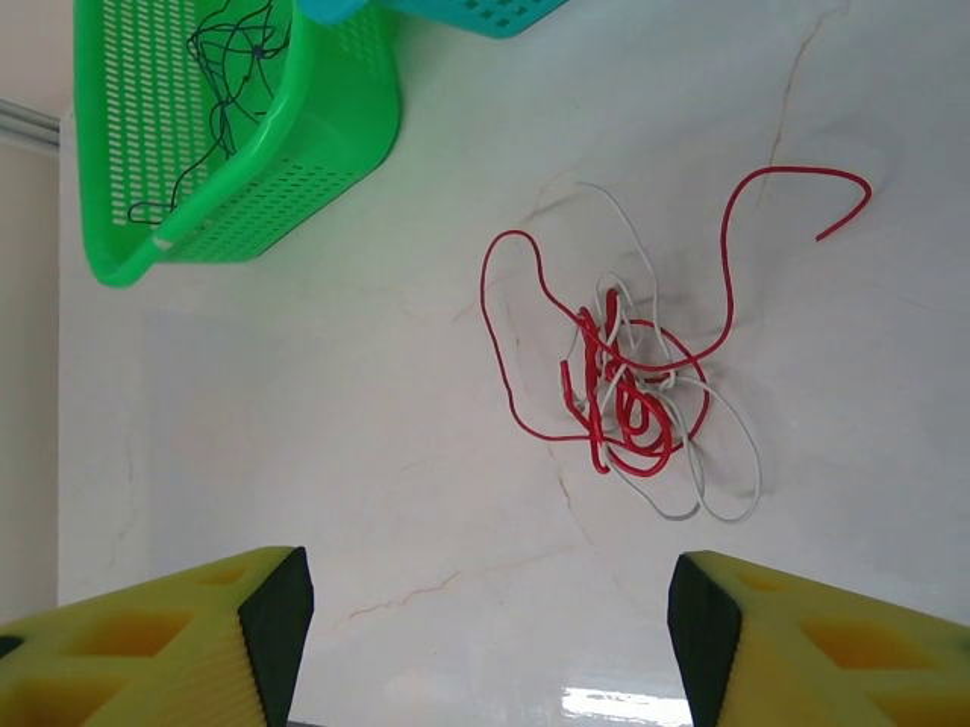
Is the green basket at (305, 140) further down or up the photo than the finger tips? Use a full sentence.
In the photo, the green basket at (305, 140) appears further up.

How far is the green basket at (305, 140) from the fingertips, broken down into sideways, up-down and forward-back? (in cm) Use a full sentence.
The TCP reaches the green basket after a tool-frame translation of 9.6 cm left, 3.8 cm up and 25.8 cm forward.

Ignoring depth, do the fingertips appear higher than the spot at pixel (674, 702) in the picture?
Yes.

